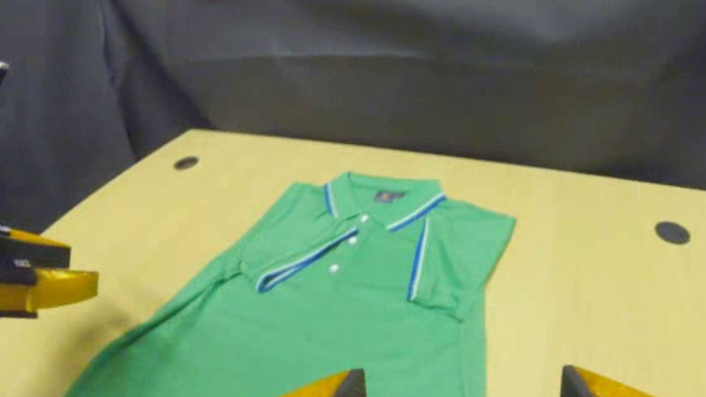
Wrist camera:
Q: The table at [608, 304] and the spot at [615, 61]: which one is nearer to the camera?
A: table at [608, 304]
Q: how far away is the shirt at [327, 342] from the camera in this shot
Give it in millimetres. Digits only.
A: 364
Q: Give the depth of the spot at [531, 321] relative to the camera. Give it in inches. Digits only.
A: 13.8
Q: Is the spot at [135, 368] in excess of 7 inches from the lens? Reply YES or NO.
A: YES
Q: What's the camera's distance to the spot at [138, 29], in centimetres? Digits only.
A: 79.0
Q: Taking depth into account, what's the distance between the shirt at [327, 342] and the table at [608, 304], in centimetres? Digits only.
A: 28.6
